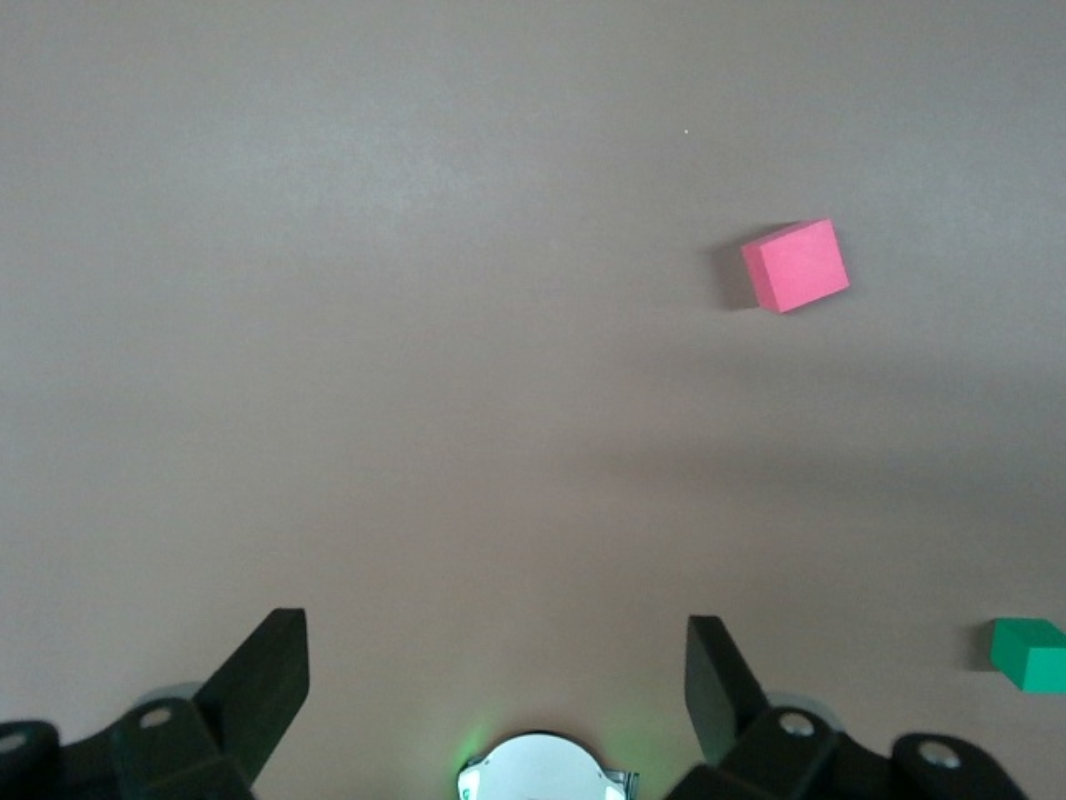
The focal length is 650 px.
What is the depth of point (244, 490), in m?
0.671
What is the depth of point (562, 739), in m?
0.706
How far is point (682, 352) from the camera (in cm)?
60.9
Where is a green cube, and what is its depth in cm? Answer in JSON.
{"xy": [1026, 645], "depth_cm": 61.3}
